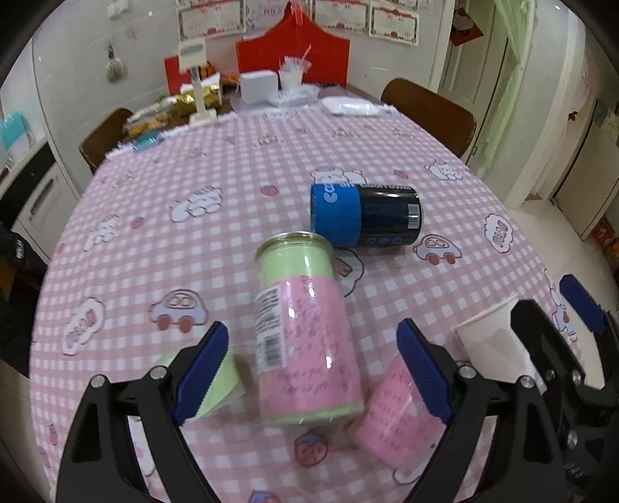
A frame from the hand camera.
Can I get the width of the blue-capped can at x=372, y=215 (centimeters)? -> About 5.9cm
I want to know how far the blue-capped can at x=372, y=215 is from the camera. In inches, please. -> About 8.3in
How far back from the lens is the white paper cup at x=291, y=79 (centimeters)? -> About 54.5cm
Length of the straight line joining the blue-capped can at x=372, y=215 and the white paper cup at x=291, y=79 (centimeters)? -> About 59.6cm
